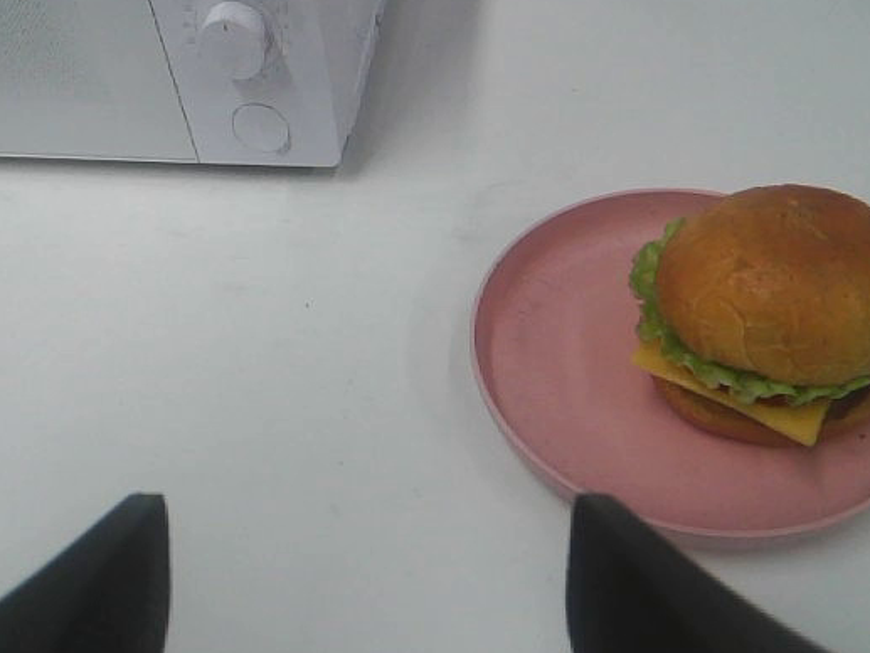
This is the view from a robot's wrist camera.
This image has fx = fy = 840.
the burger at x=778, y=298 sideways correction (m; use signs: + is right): +0.161
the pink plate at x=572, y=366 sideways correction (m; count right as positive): +0.108
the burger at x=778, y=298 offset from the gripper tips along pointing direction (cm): 20.5
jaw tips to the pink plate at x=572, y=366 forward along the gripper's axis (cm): 28.6
